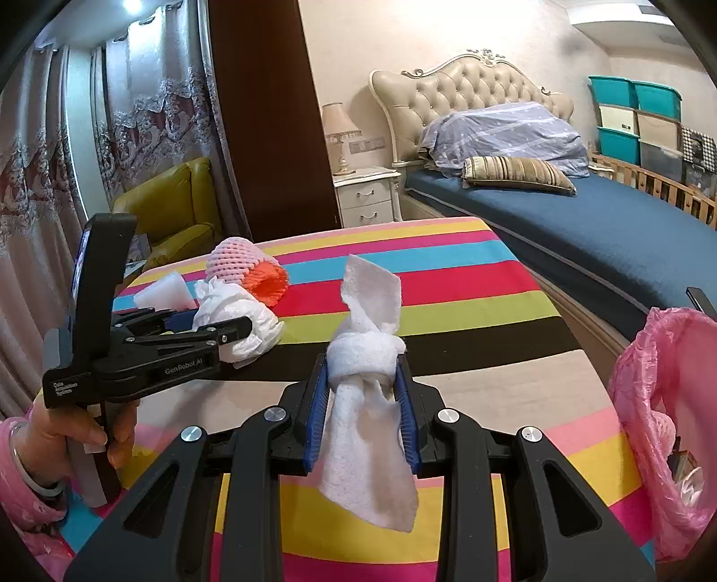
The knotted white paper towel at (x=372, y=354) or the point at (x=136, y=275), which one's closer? the knotted white paper towel at (x=372, y=354)
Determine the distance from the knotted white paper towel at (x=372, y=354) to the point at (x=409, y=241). about 31.6 centimeters
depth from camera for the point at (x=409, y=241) about 40.0 centimeters
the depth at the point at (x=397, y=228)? about 45.1 centimeters
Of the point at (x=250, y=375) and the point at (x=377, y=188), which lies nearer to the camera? the point at (x=250, y=375)
